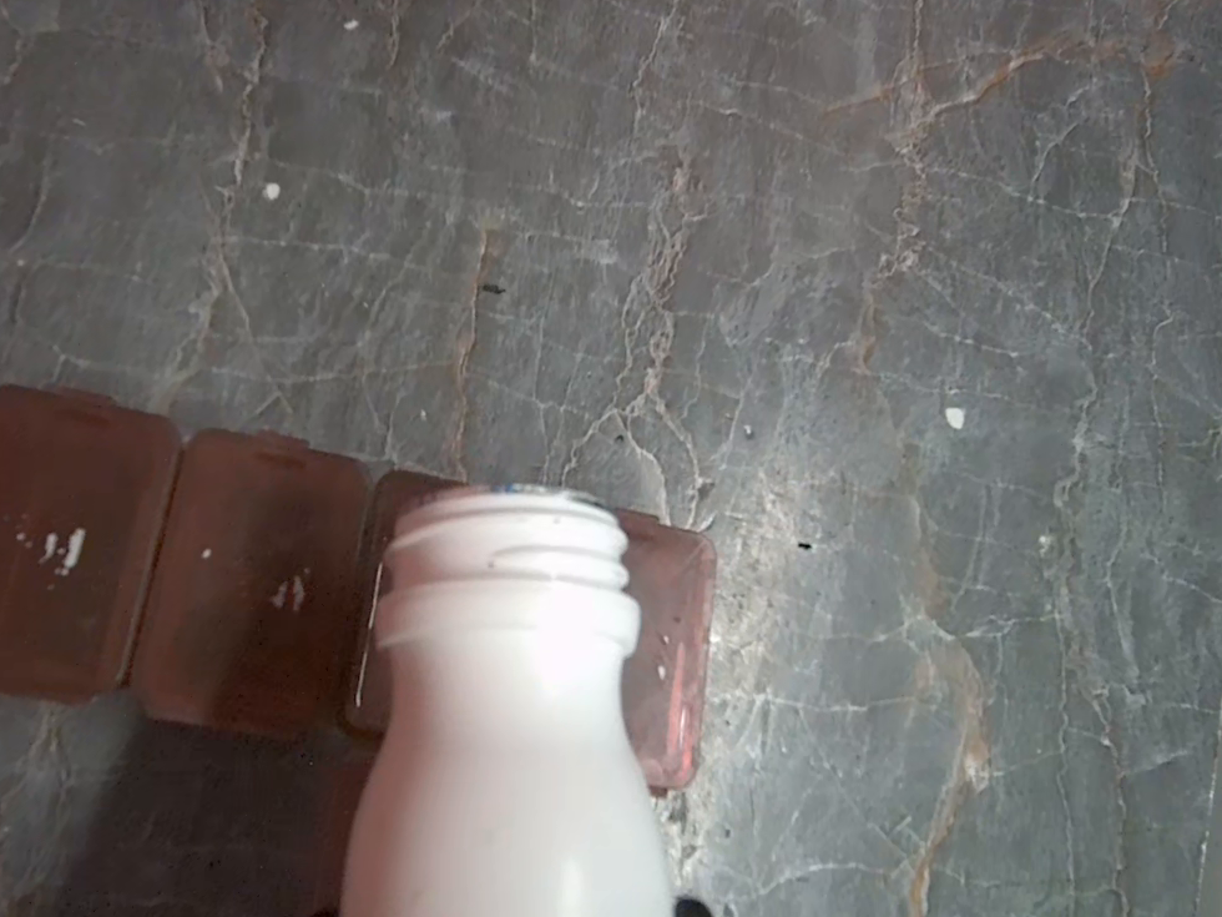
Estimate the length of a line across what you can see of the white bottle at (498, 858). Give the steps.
True span: about 3.1 cm
Endpoints: (347, 858), (663, 858)
Span in pixels = 663 - 347 = 316 px
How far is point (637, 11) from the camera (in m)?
0.19
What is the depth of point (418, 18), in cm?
17.4
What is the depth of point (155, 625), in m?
0.12
